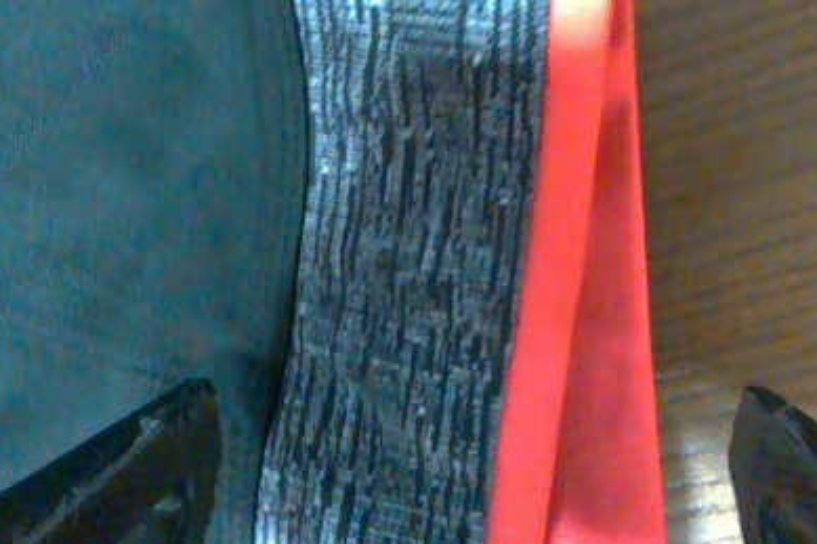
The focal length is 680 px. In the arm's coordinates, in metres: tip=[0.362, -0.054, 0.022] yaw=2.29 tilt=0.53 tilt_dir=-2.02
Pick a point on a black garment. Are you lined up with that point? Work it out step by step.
Black garment: pixel (59, 87)
Spot straight below the gripper: (480, 434)
Gap right in the picture: about -0.085 m
Gap up in the picture: about 0.056 m
Picture right, in the arm's axes = (cos(yaw), sin(yaw)) = (cos(2.29), sin(2.29)) = (-0.659, 0.752)
Picture up, in the arm's axes = (-sin(yaw), cos(yaw)) = (-0.752, -0.659)
Move = gap right * picture right + gap up * picture up = -0.085 * (-0.659, 0.752) + 0.056 * (-0.752, -0.659) = (0.014, -0.101) m
Goal = tip + move = (0.362, -0.054) + (0.014, -0.101) = (0.376, -0.155) m
Length of the move = sqrt(0.014^2 + (-0.101)^2) = 0.102 m
Lined up (within 0.02 m)? 0.102 >= 0.02, so no
